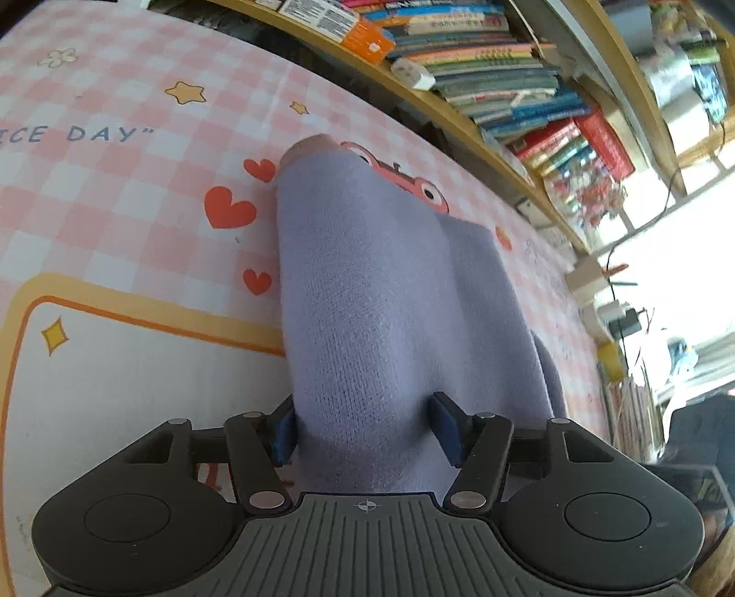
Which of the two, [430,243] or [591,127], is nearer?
[430,243]

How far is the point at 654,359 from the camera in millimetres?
1653

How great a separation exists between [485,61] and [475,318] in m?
0.437

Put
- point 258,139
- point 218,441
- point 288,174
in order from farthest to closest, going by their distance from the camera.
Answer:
point 258,139
point 288,174
point 218,441

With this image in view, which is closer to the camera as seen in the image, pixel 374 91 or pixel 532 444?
pixel 532 444

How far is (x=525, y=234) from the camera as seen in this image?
512 millimetres

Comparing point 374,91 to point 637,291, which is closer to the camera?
point 637,291

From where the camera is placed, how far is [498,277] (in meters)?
0.215

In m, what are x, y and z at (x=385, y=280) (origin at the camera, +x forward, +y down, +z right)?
(0.158, -0.017, 0.008)

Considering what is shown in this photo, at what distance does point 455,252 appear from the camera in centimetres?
21.4

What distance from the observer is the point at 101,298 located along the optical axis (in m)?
0.125

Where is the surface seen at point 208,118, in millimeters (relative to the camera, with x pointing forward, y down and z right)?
(206, -149, -120)

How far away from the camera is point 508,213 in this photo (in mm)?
502

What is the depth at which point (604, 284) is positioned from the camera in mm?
527

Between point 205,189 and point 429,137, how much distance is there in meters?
0.567

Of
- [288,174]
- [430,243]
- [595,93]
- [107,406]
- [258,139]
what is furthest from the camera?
[595,93]

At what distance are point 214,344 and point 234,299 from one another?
0.092 feet

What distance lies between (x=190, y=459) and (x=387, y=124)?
410 mm

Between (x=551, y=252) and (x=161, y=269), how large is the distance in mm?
633

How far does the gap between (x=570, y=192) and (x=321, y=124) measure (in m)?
0.515

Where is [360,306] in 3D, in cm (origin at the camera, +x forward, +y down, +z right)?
(14.1, -0.4, -0.3)

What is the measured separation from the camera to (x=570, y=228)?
0.616 meters

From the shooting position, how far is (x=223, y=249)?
17.7 cm
